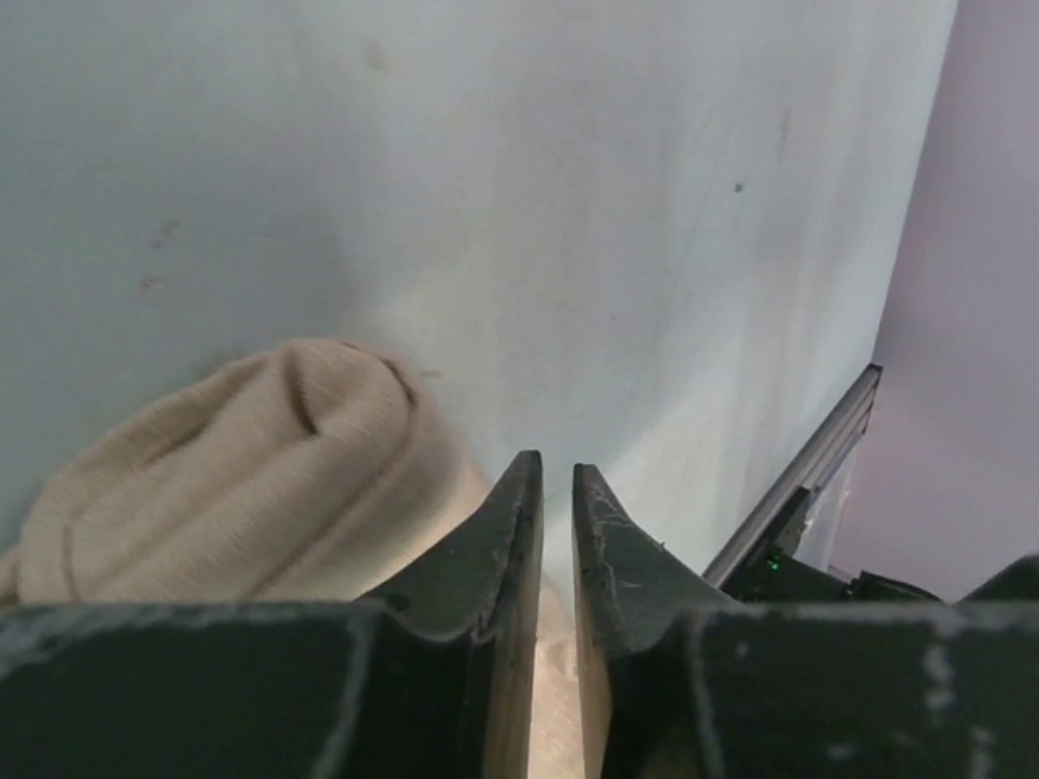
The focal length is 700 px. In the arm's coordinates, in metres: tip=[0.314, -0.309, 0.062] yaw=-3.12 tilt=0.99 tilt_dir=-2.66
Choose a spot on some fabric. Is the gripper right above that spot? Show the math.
Fabric: at (288, 477)
Going straight down, the gripper lands at: (391, 405)
Gap right in the picture ≈ -0.045 m
Gap up in the picture ≈ 0.014 m (as if seen from straight overhead; perspective puts the point's pixel below the landing spot)
Picture right, in the arm's axes = (cos(yaw), sin(yaw)) = (cos(-3.12), sin(-3.12)) = (-1.000, -0.022)
Picture up, in the arm's axes = (-sin(yaw), cos(yaw)) = (0.022, -1.000)
Move = gap right · picture right + gap up · picture up = -0.045 · (-1.000, -0.022) + 0.014 · (0.022, -1.000) = (0.045, -0.013) m
Goal = tip + move = (0.314, -0.309) + (0.045, -0.013) = (0.359, -0.322) m
Distance to move = √(0.045² + (-0.013)²) = 0.047 m
Lined up (within 0.02 m)? 0.047 ≥ 0.02, so no
